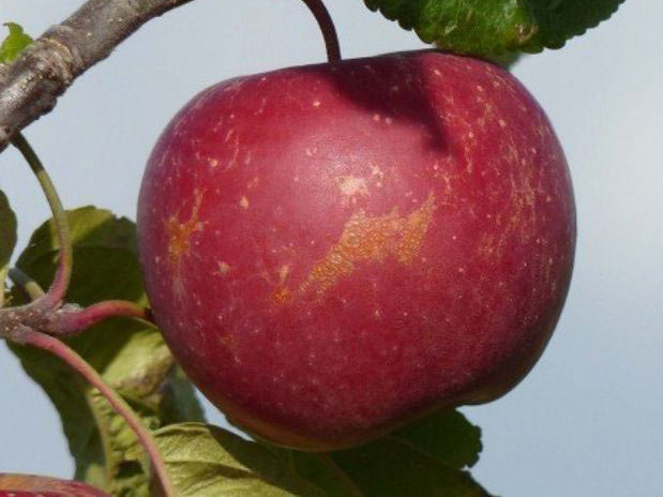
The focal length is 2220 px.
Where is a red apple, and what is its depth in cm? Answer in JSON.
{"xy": [357, 241], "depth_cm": 38.5}
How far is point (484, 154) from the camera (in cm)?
39.8
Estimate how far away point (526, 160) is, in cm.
40.6
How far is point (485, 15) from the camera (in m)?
0.415
